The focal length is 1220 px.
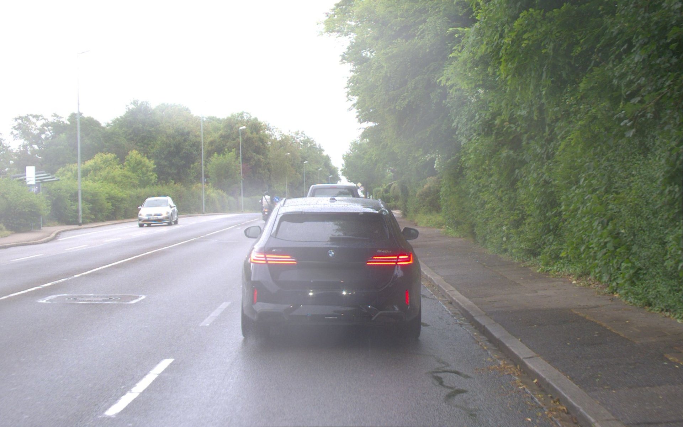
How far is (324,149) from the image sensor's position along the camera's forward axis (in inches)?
461

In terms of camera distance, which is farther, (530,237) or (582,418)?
(530,237)

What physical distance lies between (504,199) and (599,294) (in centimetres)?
869

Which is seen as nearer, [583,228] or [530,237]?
[583,228]

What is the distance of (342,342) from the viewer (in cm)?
1161

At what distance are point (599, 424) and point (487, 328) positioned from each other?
6.57 meters

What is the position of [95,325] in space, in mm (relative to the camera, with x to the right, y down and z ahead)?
(-2909, 1374, 14521)

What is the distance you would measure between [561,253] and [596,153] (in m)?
3.81

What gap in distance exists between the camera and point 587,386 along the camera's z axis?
937 cm

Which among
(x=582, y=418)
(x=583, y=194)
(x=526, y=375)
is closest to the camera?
(x=582, y=418)

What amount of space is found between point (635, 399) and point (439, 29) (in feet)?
70.7

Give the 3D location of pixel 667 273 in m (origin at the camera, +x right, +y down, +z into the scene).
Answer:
(3.78, 0.74, 14.04)

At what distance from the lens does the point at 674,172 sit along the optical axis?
40.4 ft

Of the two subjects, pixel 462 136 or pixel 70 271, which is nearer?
pixel 70 271

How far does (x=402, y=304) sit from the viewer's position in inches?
460

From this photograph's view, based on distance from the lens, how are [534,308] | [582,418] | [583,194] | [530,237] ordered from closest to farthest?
[582,418] → [534,308] → [583,194] → [530,237]

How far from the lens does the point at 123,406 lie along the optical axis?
8810mm

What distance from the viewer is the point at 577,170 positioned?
18.6 metres

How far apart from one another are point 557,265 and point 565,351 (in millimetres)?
10398

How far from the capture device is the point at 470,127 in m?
28.4

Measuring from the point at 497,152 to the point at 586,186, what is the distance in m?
4.50

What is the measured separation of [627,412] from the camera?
817cm

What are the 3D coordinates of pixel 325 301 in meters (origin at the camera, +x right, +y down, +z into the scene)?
(-0.13, 0.88, 11.61)
